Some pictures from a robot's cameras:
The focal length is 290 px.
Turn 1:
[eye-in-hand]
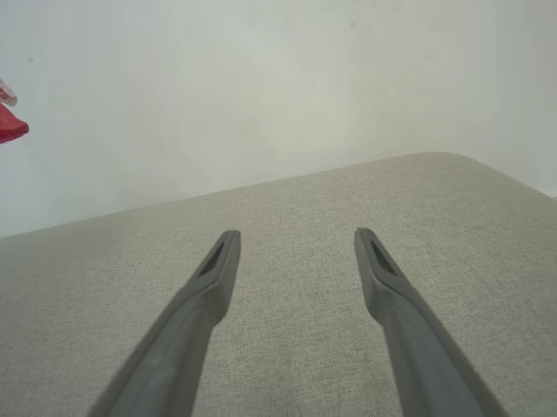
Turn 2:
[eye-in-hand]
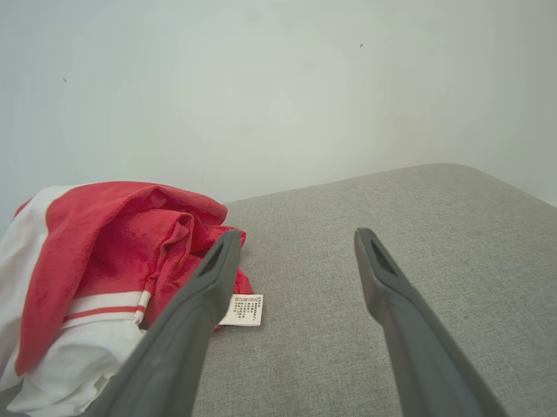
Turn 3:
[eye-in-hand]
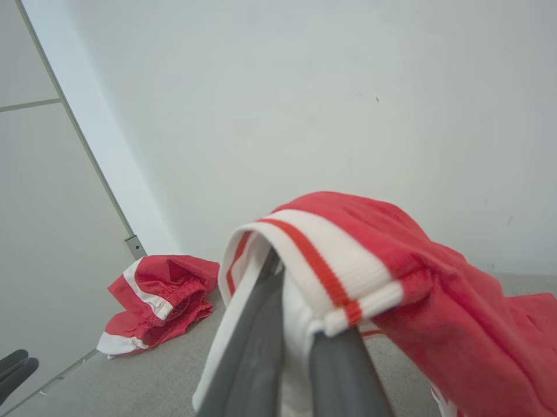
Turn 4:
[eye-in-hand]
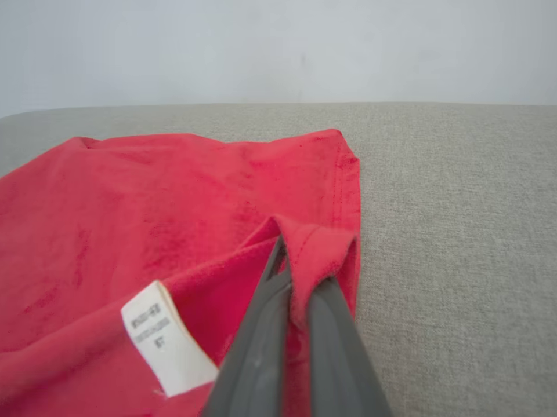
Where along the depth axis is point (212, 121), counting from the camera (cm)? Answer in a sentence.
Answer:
The distance from the camera to point (212, 121) comes out to 32.4 cm.
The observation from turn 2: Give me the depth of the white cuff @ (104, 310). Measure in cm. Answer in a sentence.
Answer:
The white cuff @ (104, 310) appears at a camera distance of 19.1 cm.
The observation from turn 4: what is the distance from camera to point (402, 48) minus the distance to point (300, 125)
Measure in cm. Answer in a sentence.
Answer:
The offset in depth of point (402, 48) relative to point (300, 125) is 13.0 cm.
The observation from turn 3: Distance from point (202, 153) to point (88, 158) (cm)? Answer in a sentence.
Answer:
The 3D distance between point (88, 158) and point (202, 153) comes to 47.9 cm.
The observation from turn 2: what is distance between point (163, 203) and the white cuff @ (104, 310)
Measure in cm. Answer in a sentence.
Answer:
The 3D distance between point (163, 203) and the white cuff @ (104, 310) comes to 8.3 cm.
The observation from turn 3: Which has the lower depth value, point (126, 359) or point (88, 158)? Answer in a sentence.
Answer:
Out of point (126, 359) and point (88, 158), closest to the camera is point (126, 359).
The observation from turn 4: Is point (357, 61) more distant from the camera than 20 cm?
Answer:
Yes.
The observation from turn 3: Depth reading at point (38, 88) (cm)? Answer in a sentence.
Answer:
Point (38, 88) has a depth from the camera of 96.4 cm.
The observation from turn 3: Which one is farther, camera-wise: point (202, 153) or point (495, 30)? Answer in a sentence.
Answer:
Between point (202, 153) and point (495, 30), the object deeper in the scene is point (202, 153).
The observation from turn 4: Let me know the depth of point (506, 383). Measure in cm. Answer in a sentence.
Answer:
Point (506, 383) appears at a camera distance of 9.7 cm.
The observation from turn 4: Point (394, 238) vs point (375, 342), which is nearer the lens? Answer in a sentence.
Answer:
Comparing point (394, 238) with point (375, 342), the nearer to the camera is point (375, 342).
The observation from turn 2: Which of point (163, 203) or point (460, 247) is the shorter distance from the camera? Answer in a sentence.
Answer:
Point (163, 203) and point (460, 247) differ in depth, and the closer of them is point (163, 203).
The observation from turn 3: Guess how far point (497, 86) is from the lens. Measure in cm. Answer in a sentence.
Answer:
From the lens, point (497, 86) is about 38.9 cm away.
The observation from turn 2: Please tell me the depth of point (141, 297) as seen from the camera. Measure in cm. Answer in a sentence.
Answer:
Looking through the camera, point (141, 297) is about 19.5 cm away.
